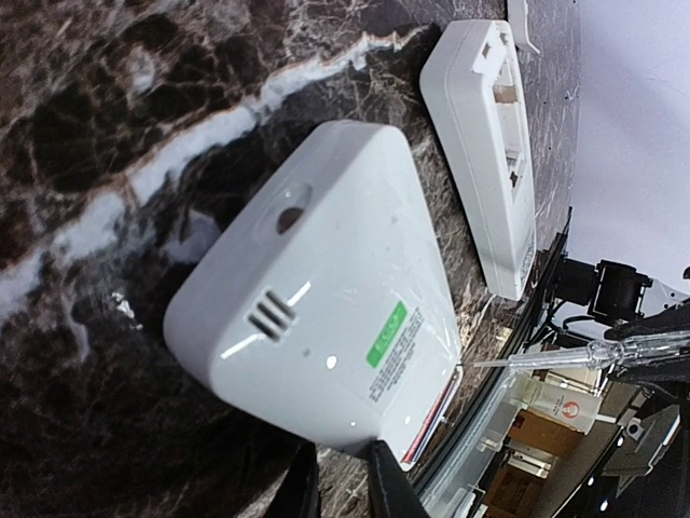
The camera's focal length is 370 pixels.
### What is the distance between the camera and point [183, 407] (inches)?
About 2.4 inches

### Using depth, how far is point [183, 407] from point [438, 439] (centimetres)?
About 20.5 centimetres

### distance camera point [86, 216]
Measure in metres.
About 0.042 metres

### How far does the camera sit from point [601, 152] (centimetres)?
About 52.2 centimetres

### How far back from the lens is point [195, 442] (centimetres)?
About 6.6 centimetres

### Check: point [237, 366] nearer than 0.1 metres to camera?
Yes

